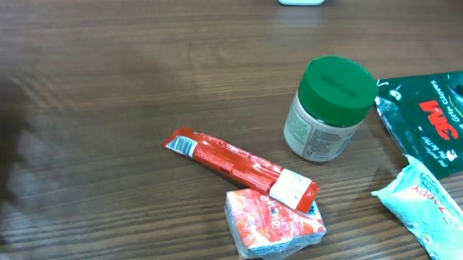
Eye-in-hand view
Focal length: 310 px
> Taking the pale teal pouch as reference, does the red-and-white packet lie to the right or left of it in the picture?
left
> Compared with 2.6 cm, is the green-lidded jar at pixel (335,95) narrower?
No.
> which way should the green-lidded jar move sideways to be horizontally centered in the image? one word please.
left
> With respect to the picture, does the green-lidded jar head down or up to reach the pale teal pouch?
down
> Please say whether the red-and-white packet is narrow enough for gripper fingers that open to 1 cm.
No.
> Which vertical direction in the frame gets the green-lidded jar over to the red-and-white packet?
down
